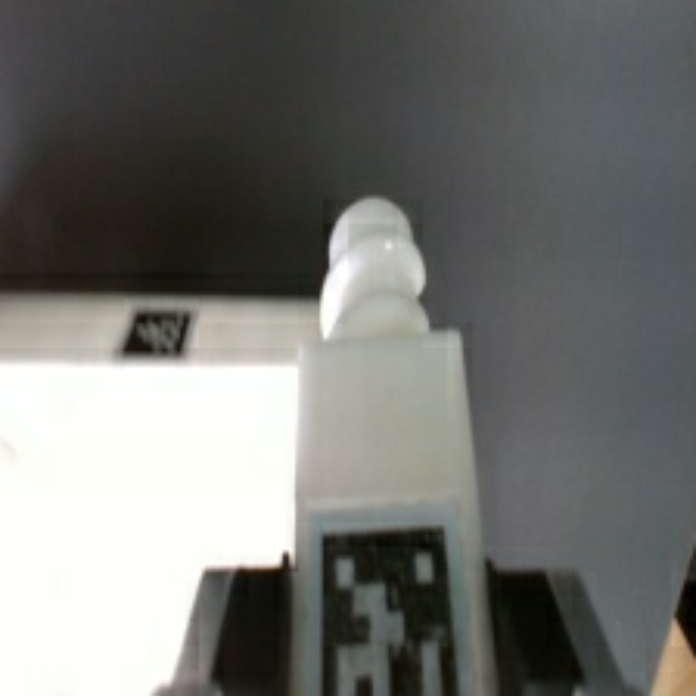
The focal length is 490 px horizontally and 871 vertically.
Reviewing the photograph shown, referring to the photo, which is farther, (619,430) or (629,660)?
(629,660)

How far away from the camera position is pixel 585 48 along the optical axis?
0.18 metres

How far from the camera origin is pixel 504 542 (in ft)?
0.78

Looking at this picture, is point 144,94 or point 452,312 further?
point 452,312

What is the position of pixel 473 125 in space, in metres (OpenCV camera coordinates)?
(0.045, -0.045, 0.182)

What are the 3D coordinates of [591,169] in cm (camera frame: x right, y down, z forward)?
(9.3, -3.8, 19.1)

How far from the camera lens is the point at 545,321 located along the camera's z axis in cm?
20.8

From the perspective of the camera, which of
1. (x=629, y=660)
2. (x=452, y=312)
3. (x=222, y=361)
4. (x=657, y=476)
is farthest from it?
(x=629, y=660)

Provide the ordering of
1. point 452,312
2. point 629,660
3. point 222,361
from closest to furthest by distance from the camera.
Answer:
1. point 222,361
2. point 452,312
3. point 629,660

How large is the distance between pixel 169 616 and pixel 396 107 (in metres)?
0.16

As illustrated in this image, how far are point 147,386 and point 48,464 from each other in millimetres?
67

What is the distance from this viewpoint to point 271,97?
0.17 metres

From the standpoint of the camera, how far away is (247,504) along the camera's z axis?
21.5 cm

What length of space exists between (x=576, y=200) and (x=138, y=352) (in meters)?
0.17

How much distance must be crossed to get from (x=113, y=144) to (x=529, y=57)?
149 millimetres

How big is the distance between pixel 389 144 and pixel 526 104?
5.1 centimetres

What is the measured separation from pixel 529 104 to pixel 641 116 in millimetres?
45

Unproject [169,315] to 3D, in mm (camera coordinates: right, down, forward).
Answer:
(-67, -6, 180)

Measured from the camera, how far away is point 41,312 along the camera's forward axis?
175 millimetres

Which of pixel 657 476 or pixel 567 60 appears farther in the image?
pixel 657 476

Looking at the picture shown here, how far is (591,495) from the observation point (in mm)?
236

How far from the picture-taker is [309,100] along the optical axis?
0.570 ft

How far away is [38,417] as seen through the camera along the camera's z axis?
0.627 ft
